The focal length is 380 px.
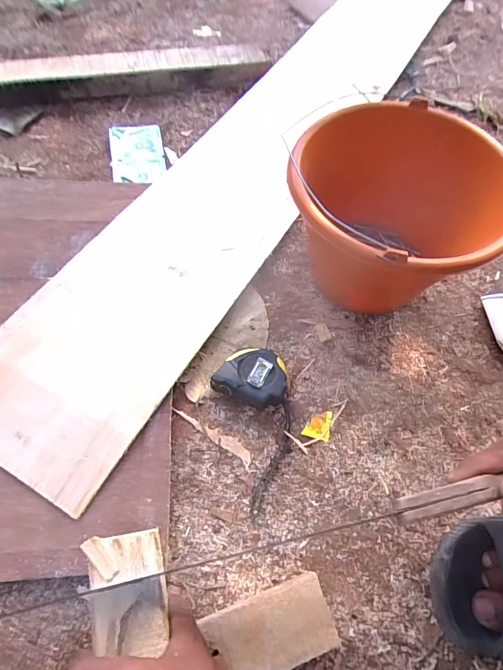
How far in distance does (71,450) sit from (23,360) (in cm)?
12.2

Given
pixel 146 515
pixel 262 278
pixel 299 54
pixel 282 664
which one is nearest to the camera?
pixel 282 664

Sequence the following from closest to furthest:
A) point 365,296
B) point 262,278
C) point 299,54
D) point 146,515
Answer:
point 146,515 < point 365,296 < point 262,278 < point 299,54

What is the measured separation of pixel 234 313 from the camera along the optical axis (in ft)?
1.67

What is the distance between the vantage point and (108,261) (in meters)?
0.51

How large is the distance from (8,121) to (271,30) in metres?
0.58

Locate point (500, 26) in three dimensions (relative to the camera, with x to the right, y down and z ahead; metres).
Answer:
(0.589, -0.729, 0.907)

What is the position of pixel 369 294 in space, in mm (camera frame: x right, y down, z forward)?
(146, -51, 479)

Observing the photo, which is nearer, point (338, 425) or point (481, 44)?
point (338, 425)

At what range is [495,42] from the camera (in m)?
0.88

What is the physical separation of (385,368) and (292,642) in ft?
0.99

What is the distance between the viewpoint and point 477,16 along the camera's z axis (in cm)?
91.2

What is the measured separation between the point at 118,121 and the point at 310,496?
0.67 meters

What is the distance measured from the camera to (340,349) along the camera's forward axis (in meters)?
0.49

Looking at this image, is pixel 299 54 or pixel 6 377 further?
pixel 299 54

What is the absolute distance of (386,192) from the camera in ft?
1.73

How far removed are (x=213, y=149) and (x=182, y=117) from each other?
0.349ft

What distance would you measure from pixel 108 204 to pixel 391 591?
0.59 meters

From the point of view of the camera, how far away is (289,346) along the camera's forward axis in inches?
19.51

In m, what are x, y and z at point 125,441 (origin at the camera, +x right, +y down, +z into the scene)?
(-0.132, 0.111, 0.404)

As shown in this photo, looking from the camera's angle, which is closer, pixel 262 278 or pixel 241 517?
pixel 241 517

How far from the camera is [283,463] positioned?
0.42 m

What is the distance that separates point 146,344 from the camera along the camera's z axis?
45.6 centimetres
